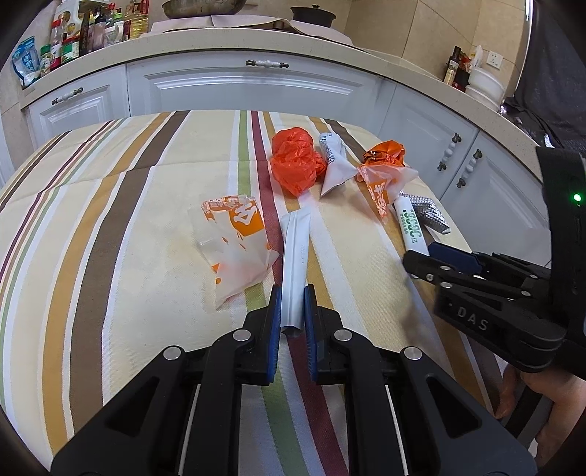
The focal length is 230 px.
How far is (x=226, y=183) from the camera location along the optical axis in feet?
0.669

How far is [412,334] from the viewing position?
131mm

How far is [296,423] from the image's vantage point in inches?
3.42

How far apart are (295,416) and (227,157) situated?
0.246 m

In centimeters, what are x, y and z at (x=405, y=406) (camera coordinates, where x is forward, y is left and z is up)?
(5.1, -3.6, -5.4)

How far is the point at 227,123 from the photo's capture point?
31.1 cm

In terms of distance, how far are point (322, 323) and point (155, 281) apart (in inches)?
4.29

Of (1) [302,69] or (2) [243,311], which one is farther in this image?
(1) [302,69]

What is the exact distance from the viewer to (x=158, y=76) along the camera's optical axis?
0.399 meters

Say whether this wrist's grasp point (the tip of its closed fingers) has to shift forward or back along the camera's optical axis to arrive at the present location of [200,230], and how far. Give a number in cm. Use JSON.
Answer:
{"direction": "forward", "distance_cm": 2.9}

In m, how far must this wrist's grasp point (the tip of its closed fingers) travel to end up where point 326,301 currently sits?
0.024

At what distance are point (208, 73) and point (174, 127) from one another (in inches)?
12.50

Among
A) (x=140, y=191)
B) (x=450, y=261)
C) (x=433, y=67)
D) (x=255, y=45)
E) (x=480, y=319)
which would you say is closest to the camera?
(x=480, y=319)

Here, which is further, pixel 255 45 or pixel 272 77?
pixel 272 77

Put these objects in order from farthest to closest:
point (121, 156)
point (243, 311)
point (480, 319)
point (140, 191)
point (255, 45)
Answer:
point (255, 45) → point (121, 156) → point (140, 191) → point (243, 311) → point (480, 319)

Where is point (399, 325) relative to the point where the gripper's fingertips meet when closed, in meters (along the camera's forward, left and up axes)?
(0.004, -0.072, -0.026)

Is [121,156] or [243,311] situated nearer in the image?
[243,311]

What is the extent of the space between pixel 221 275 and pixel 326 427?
0.107m

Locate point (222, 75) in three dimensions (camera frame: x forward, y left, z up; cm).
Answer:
(47.2, 19.2, 43.3)

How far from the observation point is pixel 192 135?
26.9 cm

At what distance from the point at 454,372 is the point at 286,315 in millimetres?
133

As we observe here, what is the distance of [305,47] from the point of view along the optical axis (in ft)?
1.509

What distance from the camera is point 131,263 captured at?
12.9 centimetres

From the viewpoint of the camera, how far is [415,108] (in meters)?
0.539

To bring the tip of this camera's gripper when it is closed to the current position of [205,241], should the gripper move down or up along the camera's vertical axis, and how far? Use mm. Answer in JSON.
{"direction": "up", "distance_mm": 32}

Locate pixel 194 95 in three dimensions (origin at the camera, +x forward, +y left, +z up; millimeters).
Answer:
(484, 272, 385)
